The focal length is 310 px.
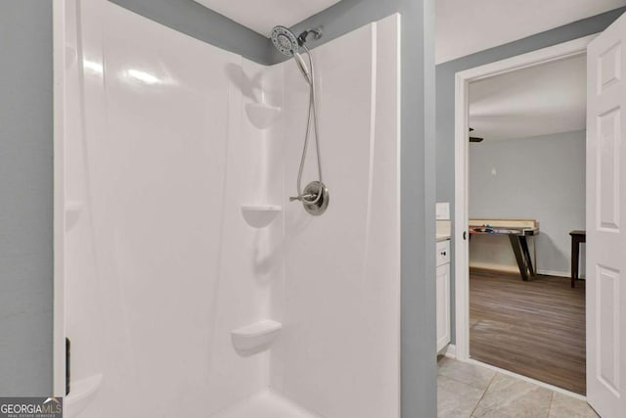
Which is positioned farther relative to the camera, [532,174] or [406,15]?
[532,174]

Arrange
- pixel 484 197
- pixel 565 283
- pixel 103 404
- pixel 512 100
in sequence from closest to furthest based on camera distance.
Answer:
pixel 103 404 < pixel 512 100 < pixel 565 283 < pixel 484 197

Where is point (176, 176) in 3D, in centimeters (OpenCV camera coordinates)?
(-70, -17, 159)

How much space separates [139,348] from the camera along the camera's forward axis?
1447 mm

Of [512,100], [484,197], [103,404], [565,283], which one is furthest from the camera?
[484,197]

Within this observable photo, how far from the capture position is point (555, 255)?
17.9 ft

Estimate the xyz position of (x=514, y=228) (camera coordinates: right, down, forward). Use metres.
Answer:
(3.62, 0.35, 5.55)

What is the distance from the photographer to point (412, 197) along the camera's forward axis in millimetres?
1416

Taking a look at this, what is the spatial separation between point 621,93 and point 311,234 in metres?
1.77

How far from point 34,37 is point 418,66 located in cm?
135

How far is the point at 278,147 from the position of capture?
1.96 m

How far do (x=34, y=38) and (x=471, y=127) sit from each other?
18.5 feet

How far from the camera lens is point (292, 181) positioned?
6.16ft

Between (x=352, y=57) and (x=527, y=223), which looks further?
(x=527, y=223)

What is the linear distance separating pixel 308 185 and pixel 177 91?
32.9 inches

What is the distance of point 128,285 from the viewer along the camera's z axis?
142 centimetres

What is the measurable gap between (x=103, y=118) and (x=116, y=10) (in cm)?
49

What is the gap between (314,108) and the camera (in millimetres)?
1728

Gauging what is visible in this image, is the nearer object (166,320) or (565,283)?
(166,320)

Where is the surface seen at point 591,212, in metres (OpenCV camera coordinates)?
(1.65, 0.02, 1.84)

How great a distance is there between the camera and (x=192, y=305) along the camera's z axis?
1633 millimetres

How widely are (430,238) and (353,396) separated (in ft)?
2.89

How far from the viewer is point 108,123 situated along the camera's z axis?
136cm
